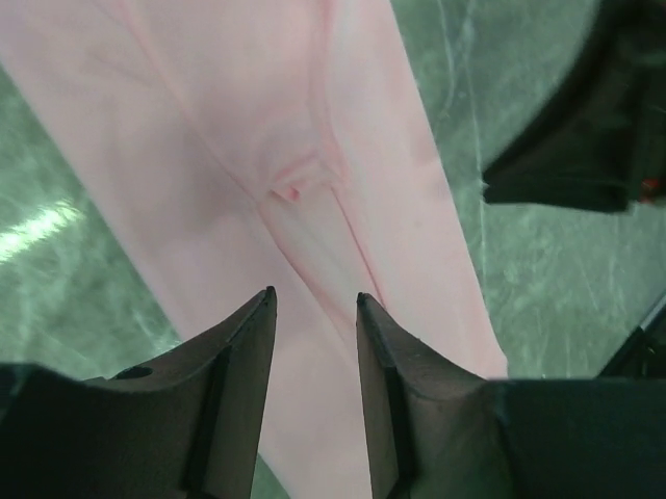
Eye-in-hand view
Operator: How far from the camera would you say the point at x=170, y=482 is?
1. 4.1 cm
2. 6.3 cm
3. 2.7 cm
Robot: 2.
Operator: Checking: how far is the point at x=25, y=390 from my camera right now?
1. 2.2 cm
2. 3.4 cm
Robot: 2.
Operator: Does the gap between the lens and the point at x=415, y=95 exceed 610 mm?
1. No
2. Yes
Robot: 1.
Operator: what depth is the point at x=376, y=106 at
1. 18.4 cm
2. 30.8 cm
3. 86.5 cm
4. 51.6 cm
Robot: 2.
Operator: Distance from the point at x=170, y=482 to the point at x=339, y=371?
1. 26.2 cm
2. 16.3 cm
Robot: 1.
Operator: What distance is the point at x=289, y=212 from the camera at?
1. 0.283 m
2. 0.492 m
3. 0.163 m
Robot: 1.
